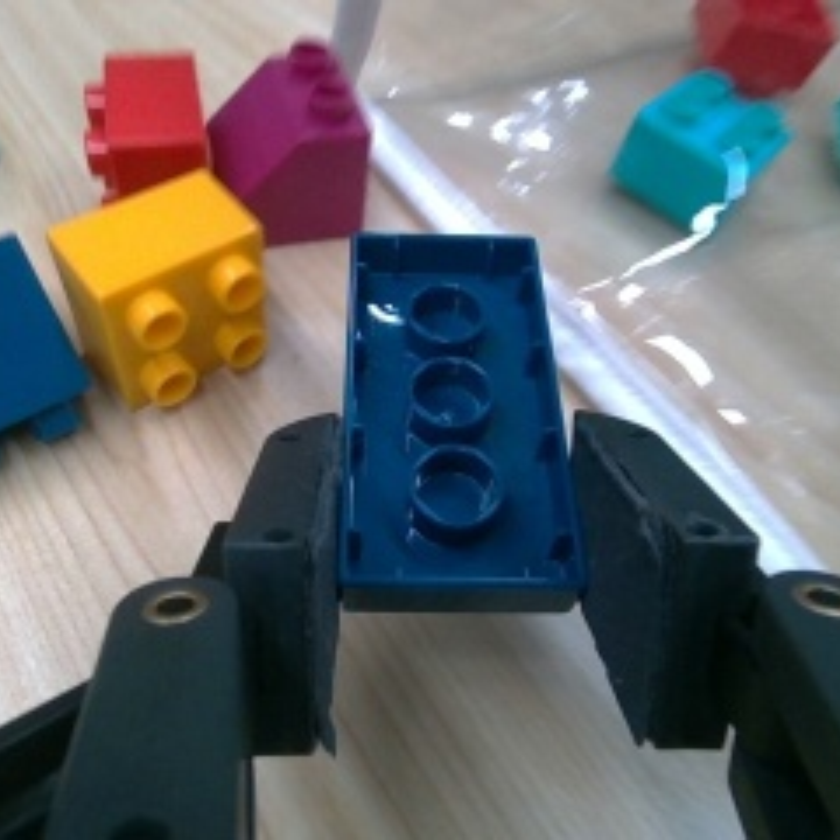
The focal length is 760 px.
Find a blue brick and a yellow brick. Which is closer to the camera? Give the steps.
Blue brick: at (460, 540), depth ≈ 8.9 cm
Yellow brick: at (162, 253), depth ≈ 12.8 cm
Compare the depths: 8.9 < 12.8
Closer to the camera: blue brick
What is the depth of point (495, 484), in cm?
9.0
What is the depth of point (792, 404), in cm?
16.6
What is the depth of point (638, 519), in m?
0.08
